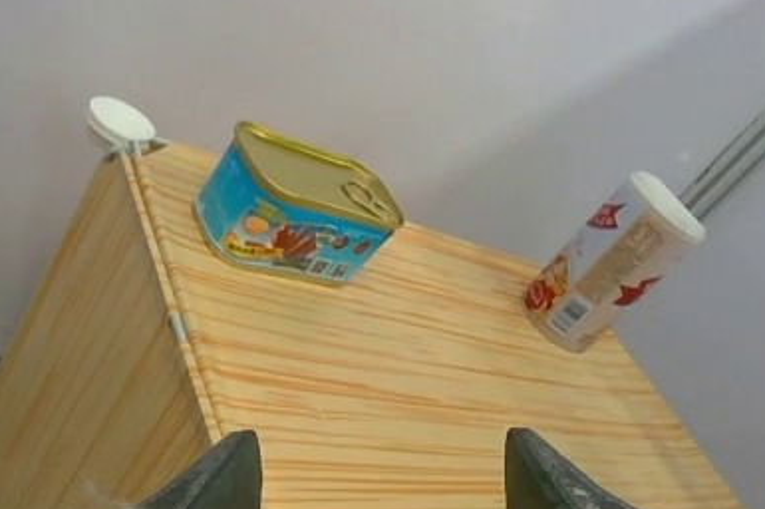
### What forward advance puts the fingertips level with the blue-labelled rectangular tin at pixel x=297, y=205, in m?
Around 0.201 m

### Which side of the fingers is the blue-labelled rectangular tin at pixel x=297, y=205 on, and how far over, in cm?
4.0 cm to the left

